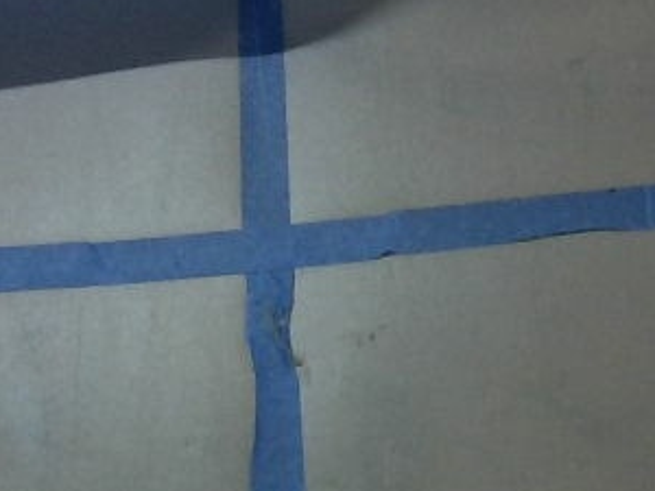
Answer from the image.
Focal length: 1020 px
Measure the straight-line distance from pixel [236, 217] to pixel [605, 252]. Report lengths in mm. About 75 mm.
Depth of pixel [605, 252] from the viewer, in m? About 0.197 m.
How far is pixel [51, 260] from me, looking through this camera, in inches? About 8.3 in.
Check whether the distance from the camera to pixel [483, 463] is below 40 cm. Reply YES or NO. YES.
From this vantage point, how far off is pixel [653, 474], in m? About 0.177 m.
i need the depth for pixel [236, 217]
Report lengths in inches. About 8.3 in.
